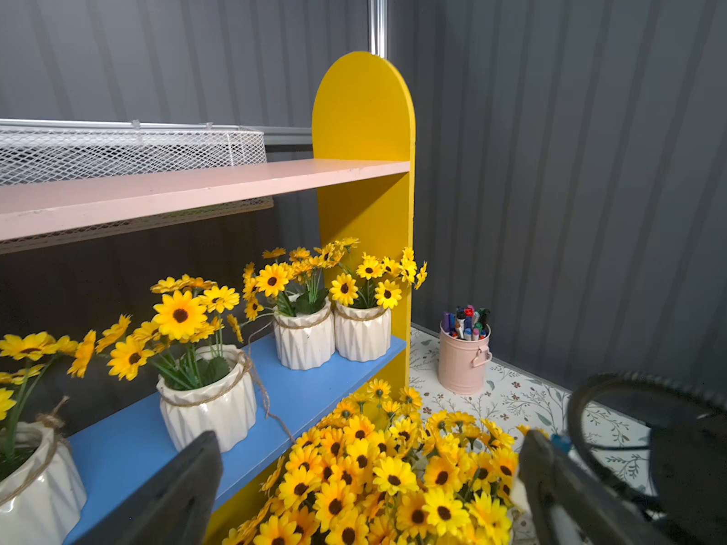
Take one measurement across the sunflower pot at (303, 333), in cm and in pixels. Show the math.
True size: about 8.5 cm
Edge pixels: (275, 341), (334, 332)
Apparent size = sqrt((334 - 275)^2 + (341 - 332)^2) = 60 px
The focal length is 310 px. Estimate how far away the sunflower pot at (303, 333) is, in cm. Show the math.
Depth = focal length * true size / apparent size = 310 * 8.5 / 60 = 43.9 cm
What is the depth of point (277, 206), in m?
0.65
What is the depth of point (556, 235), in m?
0.60
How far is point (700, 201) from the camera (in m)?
0.46
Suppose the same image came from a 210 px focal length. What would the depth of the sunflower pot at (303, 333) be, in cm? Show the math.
Depth = focal length * true size / apparent size = 210 * 8.5 / 60 = 29.8 cm
